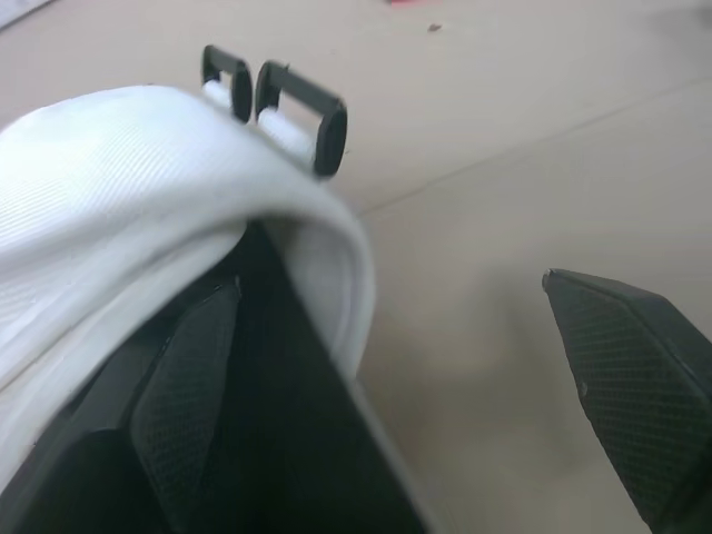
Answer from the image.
Which one is closer up, pixel [473, 179] or pixel [195, 505]?
Answer:
Between pixel [473, 179] and pixel [195, 505], the one that comes first in depth is pixel [195, 505].
Along the viewing direction, how far away is pixel [632, 337], in centimetres?
Answer:
The depth of pixel [632, 337] is 6.9 centimetres.
How far back from the lens is pixel [560, 313], in centimetres?
Answer:
The range from the camera to pixel [560, 313] is 9.7 centimetres.
